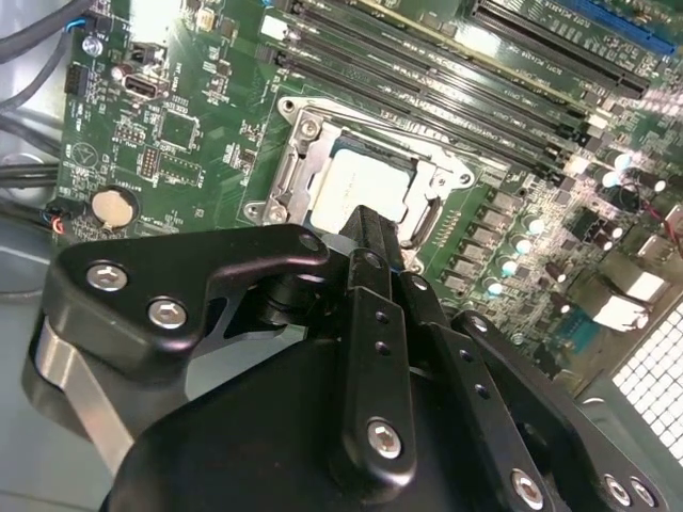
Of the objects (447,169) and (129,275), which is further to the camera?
(447,169)

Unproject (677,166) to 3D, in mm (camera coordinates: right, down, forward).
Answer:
(175, -45, 216)

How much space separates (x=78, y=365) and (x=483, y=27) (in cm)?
19.5

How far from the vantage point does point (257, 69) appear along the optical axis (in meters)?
0.19

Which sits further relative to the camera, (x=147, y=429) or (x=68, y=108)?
(x=68, y=108)

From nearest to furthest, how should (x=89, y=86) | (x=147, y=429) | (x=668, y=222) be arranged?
(x=147, y=429) → (x=89, y=86) → (x=668, y=222)

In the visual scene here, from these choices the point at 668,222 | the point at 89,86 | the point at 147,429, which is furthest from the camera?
the point at 668,222

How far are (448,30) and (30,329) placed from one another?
0.750 feet

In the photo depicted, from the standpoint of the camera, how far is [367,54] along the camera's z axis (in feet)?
0.61

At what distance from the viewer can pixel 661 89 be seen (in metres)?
0.20

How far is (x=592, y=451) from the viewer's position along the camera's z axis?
8.4 centimetres

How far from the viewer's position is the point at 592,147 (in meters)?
0.19

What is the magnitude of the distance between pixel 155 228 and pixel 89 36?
93 millimetres

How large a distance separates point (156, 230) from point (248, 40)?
0.11 metres

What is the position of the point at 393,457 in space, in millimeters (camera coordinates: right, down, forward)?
(8, 30, 61)

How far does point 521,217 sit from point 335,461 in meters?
0.20

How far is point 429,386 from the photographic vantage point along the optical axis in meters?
0.09

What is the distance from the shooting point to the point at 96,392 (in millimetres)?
65

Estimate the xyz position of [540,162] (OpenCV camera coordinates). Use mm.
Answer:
(100, -46, 210)

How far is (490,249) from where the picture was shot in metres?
0.23

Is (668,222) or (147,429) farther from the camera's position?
(668,222)

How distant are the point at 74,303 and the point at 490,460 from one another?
0.07 meters

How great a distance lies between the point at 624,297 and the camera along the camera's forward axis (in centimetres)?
22.1
